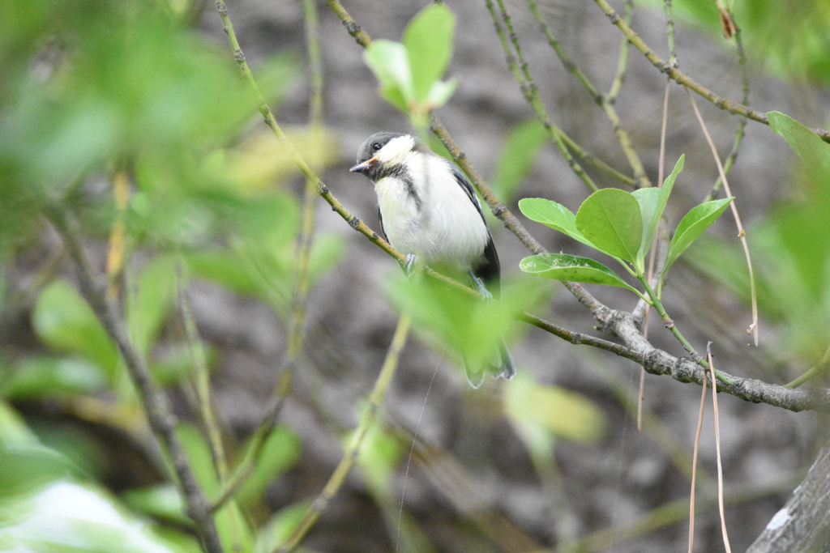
<question>What's the depth to the leaf cluster located at (x=617, y=232)? Reply in plain English.</question>
<answer>About 386 mm.</answer>
<question>Which sits further from the lens, the surface at (x=764, y=291) or the surface at (x=430, y=31)? Reply in plain English.</question>
<answer>The surface at (x=430, y=31).</answer>
<question>Identify the one closer to the camera: the surface at (x=599, y=221) or the surface at (x=198, y=197). Reply in plain English.</question>
<answer>The closer one is the surface at (x=198, y=197).</answer>
